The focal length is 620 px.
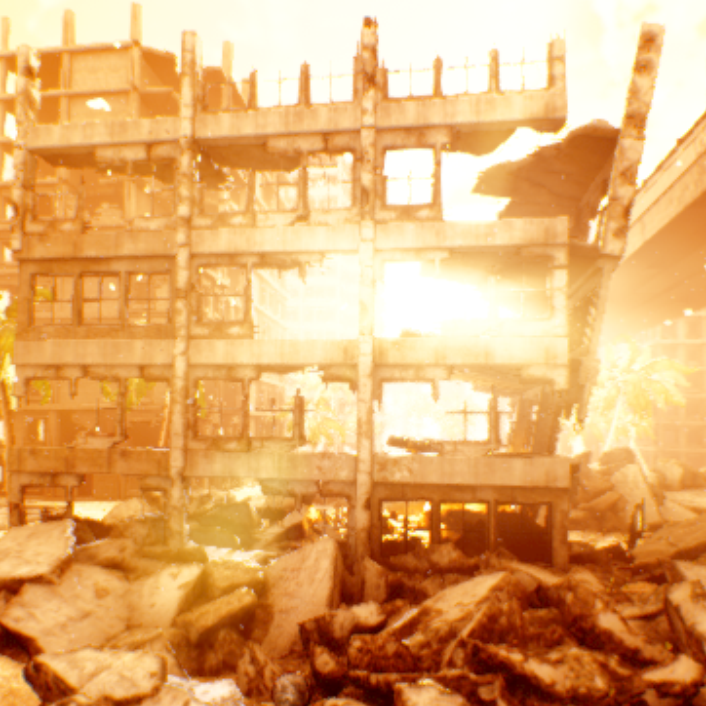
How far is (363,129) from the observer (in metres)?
16.8

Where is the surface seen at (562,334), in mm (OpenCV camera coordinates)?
(5174, -422, 15735)

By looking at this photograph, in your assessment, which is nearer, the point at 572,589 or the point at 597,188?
the point at 572,589

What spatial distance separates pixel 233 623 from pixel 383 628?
3.27 meters

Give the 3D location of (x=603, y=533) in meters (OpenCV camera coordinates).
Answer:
(9.95, 7.24, 24.80)

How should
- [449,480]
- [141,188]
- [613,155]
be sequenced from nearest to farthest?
[449,480] < [613,155] < [141,188]

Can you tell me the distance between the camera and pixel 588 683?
8.53 m

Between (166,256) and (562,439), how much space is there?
62717 mm

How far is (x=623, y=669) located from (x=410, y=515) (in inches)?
676

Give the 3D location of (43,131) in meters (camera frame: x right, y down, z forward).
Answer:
(-8.88, -6.29, 18.04)

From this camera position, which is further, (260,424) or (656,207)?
(260,424)

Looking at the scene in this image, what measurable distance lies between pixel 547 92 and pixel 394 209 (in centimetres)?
478

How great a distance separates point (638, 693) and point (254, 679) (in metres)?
6.11

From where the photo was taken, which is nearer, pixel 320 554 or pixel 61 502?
pixel 320 554

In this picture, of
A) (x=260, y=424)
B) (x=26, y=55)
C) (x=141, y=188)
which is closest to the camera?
(x=26, y=55)

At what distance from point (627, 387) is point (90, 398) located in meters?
38.1

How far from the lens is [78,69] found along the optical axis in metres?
44.3

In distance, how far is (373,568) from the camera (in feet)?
45.4

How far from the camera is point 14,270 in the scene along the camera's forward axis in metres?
42.7

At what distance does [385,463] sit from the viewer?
621 inches

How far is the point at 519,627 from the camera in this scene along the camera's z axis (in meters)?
10.0

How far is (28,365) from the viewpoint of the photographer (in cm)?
1738

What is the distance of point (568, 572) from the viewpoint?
48.0 ft
